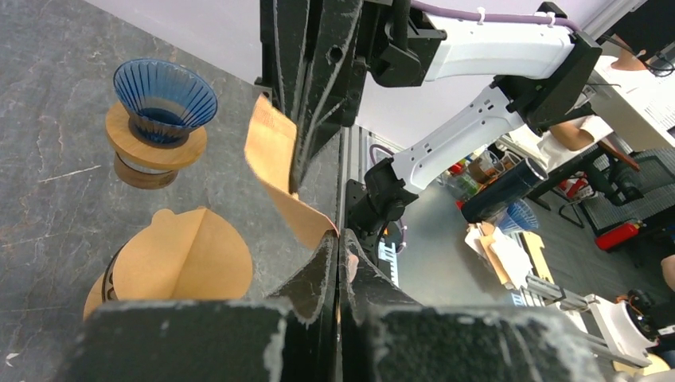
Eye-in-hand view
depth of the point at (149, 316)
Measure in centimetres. 3.3 cm
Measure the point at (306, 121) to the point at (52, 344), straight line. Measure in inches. 14.0 in
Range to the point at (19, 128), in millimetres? 440 mm
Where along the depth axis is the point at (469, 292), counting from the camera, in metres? 0.724 m
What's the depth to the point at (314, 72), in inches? 7.7 in
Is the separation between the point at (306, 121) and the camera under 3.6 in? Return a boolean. False
